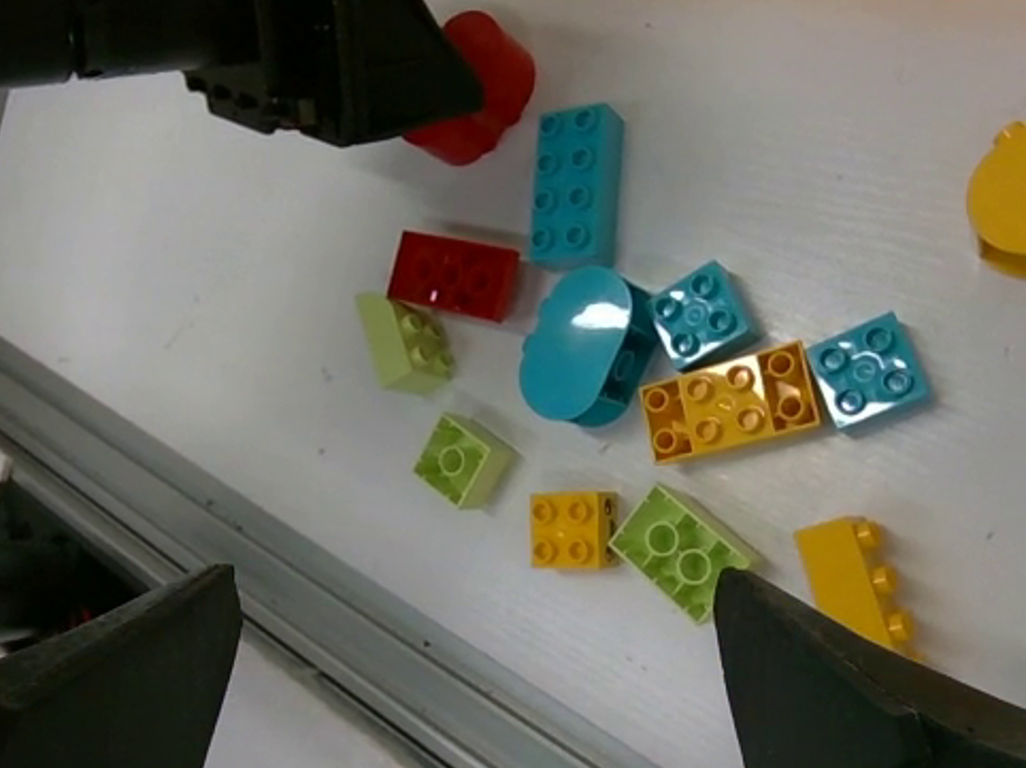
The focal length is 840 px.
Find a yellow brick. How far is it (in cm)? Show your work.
Position in the image: (575, 520)
Opposite edges: (533, 530), (614, 530)
Span in pixels = 614 - 533 = 81 px
Physical span ≈ 3.4 cm
Depth = focal length · physical span / span in pixels = 840 · 3.4 / 81 = 35.3 cm
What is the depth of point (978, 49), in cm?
28.5
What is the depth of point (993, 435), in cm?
27.9
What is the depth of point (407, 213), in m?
0.41
